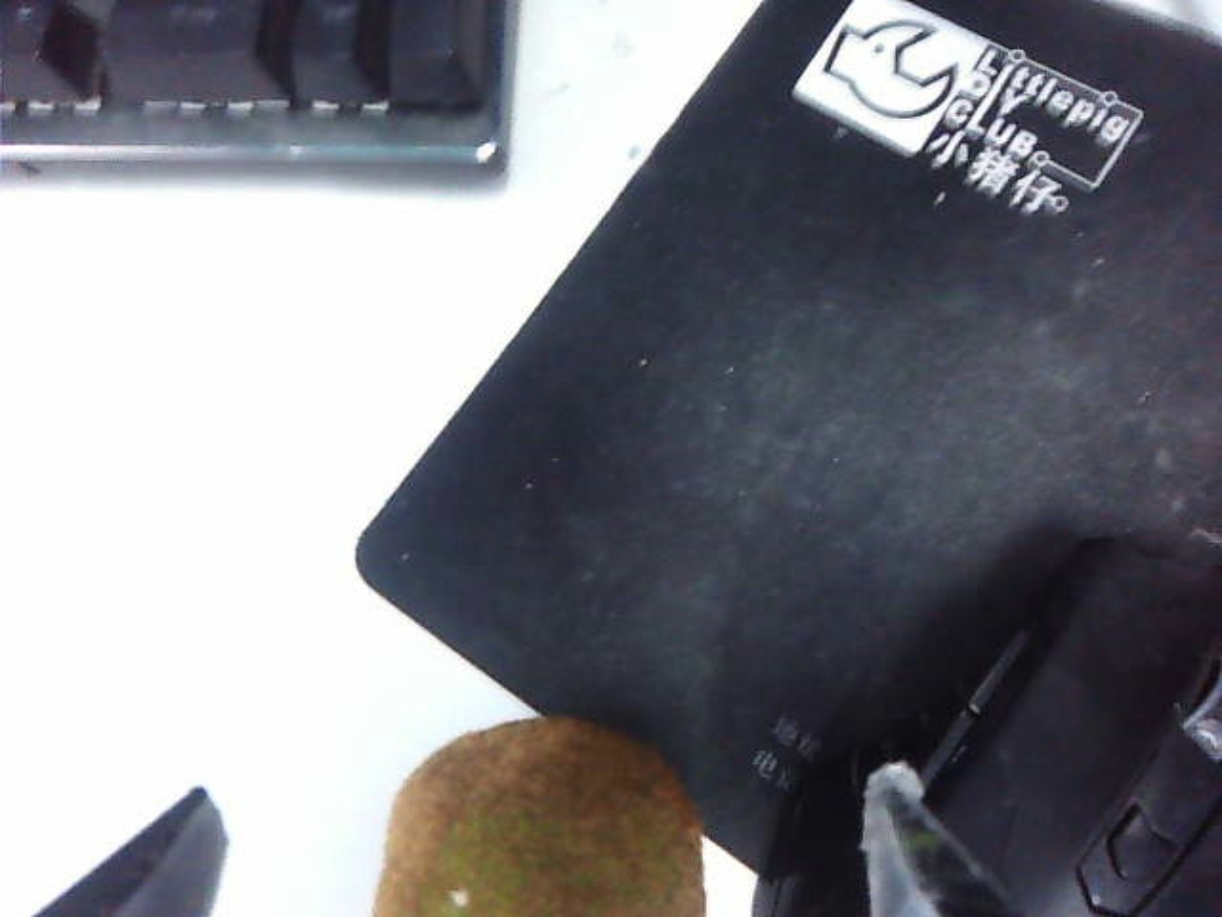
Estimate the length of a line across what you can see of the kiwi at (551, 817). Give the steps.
Actual size ≈ 5.2 cm
Edge pixels: (390, 817), (697, 817)
Size in pixels = 697 - 390 = 307 px
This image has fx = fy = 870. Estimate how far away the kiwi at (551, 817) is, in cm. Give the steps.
Depth = focal length · actual size / size in pixels = 870 · 5.2 / 307 = 14.7 cm
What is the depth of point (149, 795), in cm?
18.4
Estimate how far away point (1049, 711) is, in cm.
15.1
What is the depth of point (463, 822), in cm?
13.6
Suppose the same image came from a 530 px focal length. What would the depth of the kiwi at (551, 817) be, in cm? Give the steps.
Depth = focal length · actual size / size in pixels = 530 · 5.2 / 307 = 9.0 cm
